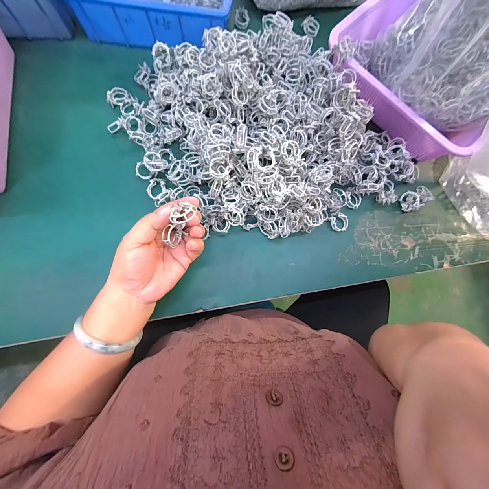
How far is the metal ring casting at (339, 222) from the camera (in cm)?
35.0
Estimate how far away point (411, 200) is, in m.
0.348
